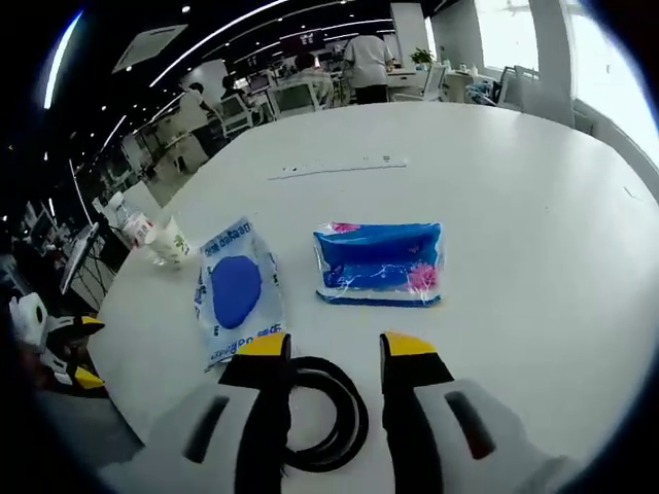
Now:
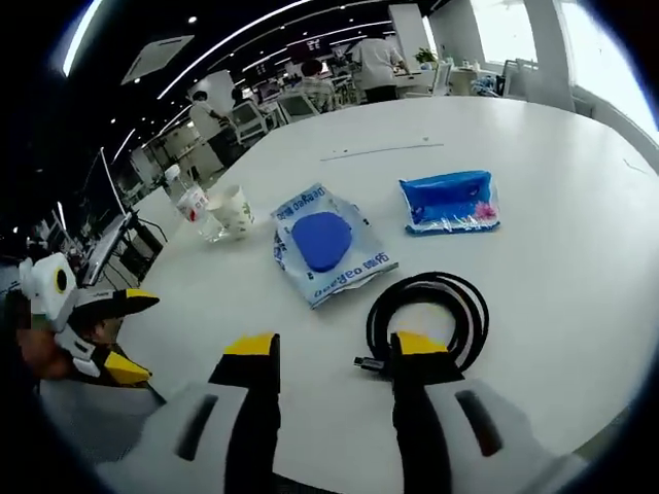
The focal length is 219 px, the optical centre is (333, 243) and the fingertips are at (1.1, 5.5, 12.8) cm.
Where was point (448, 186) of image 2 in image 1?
[379, 242]
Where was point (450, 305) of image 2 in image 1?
[334, 397]
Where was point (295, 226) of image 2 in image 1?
[216, 268]
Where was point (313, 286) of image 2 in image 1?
[215, 345]
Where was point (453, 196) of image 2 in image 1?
[386, 253]
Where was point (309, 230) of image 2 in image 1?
[225, 275]
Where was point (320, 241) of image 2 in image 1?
[231, 292]
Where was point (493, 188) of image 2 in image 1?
[441, 249]
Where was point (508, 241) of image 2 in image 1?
[450, 318]
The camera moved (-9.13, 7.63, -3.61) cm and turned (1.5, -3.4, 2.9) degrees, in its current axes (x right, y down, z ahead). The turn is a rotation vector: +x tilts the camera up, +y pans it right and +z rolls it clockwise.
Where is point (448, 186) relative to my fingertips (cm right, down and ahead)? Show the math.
In image 1: (379, 242)
Lens distortion: too large to triangulate
Depth: about 24.6 cm
Right of the camera: about 14.8 cm
Down from the camera: about -7.2 cm
Offset = (right, down, depth) - fingertips = (14.8, -7.2, 24.6) - (1.1, 5.5, 12.8) = (13.7, -12.7, 11.8) cm
Between the fingers? no
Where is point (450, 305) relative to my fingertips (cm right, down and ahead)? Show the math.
In image 1: (334, 397)
Lens distortion: too large to triangulate
Depth: about 17.6 cm
Right of the camera: about 10.9 cm
Down from the camera: about 5.8 cm
Offset = (right, down, depth) - fingertips = (10.9, 5.8, 17.6) - (1.1, 5.5, 12.8) = (9.8, 0.3, 4.8) cm
Between the fingers? no
